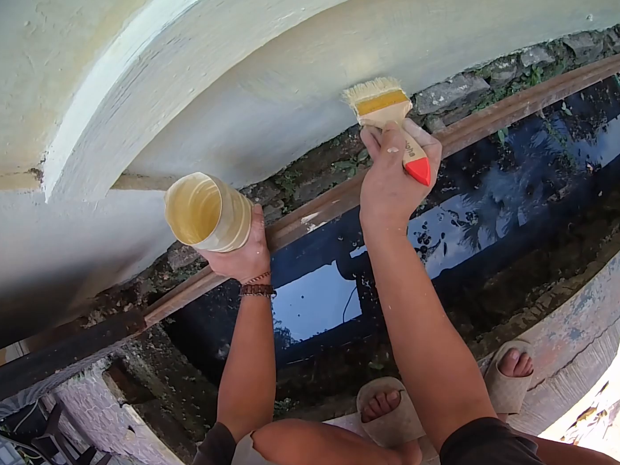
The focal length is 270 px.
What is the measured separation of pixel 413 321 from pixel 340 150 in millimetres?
400

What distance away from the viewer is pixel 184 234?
1.022 ft

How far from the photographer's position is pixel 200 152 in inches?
12.88

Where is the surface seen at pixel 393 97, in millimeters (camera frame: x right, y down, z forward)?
(99, -166, 293)

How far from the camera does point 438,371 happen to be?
0.215 metres

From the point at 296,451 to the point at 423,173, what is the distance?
27.8 centimetres

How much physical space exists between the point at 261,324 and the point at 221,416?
0.145m

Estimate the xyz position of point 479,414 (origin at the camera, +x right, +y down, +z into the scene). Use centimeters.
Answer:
(17.1, 18.3, 18.9)

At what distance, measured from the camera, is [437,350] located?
0.720ft

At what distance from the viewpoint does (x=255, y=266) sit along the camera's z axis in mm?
376

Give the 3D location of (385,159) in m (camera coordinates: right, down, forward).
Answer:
(0.069, -0.068, 0.239)

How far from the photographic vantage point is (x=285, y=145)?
1.428 feet

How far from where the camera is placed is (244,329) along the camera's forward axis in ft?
1.179

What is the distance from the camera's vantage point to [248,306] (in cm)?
37.3

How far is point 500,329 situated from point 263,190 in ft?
1.884

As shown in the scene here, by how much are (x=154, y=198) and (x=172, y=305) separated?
26.2 centimetres

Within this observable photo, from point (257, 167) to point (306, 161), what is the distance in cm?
12.0

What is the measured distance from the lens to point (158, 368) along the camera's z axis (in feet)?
2.085

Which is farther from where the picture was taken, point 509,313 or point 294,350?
point 294,350
